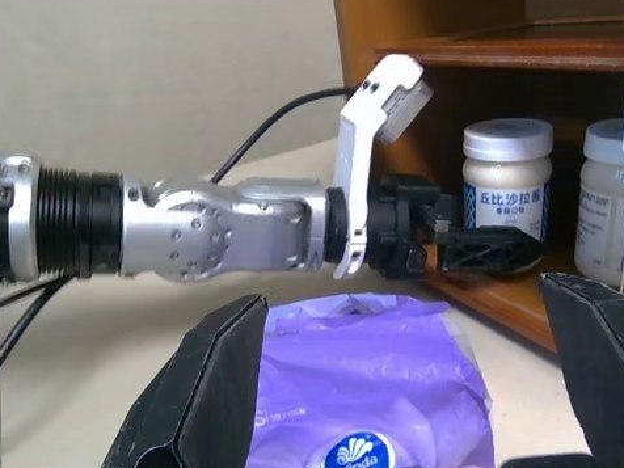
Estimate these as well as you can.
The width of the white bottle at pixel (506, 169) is 5.0cm.
